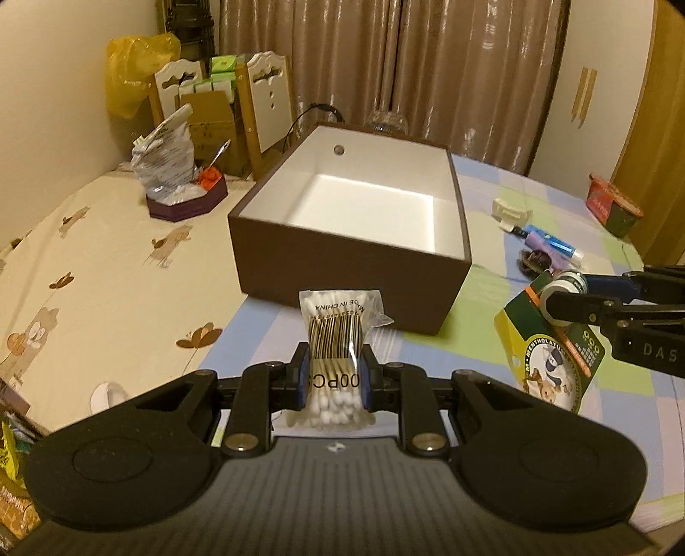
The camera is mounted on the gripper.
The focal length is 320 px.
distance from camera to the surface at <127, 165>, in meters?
1.280 meters

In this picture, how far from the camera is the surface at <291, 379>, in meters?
0.100 meters

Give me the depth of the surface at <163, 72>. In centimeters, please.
103.2 centimeters

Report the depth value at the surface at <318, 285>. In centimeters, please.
34.8 centimeters

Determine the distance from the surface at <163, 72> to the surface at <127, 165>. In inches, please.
19.9 inches

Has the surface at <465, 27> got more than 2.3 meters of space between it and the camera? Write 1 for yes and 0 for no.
0

